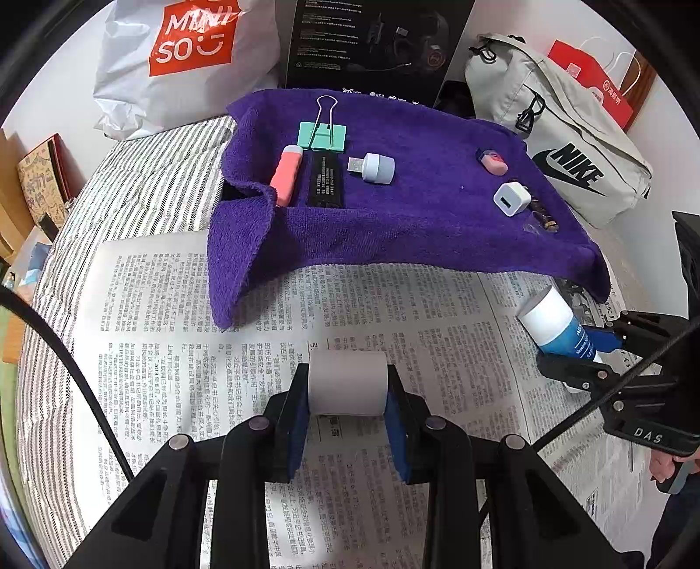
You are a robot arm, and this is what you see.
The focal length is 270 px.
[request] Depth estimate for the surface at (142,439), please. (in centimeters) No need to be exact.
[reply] 9 centimeters
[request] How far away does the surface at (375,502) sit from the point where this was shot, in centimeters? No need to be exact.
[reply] 10 centimeters
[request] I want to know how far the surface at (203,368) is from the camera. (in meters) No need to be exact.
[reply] 0.12 meters
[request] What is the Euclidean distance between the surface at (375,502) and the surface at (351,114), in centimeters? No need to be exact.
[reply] 32 centimeters
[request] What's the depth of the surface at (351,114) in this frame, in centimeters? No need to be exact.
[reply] 23 centimeters
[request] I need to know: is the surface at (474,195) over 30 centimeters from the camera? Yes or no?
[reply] no
